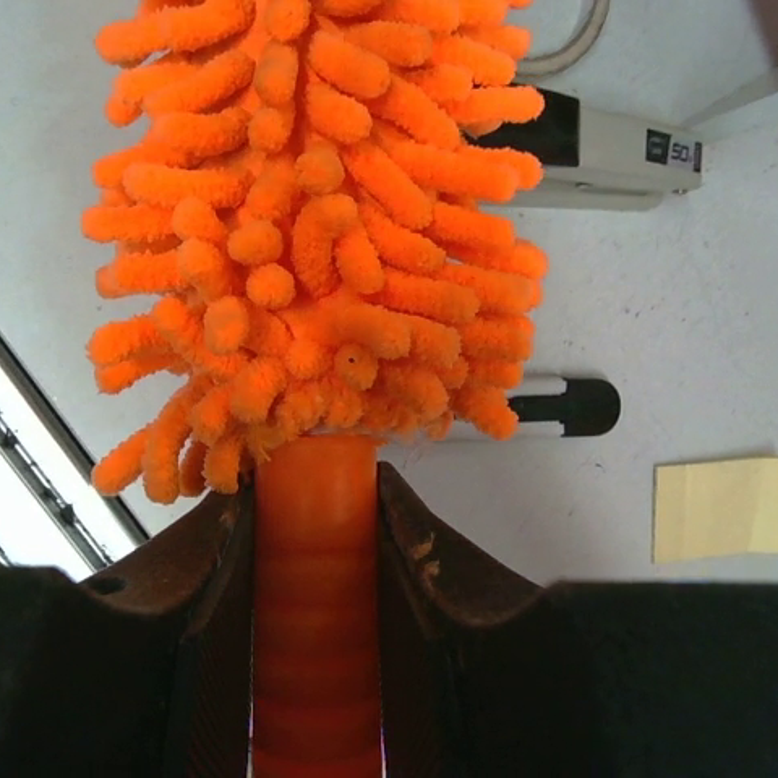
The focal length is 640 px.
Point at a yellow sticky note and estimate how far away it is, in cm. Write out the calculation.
Position in the image: (715, 509)
Endpoints: (718, 462), (725, 554)
Size in pixels = √((725 - 718)² + (554 - 462)²) = 92 px
Actual size ≈ 5.0 cm
Depth = focal length × actual size / size in pixels = 640 × 5.0 / 92 = 34.8 cm
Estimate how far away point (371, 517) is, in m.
0.12
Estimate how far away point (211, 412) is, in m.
0.12
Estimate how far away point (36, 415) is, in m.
0.24
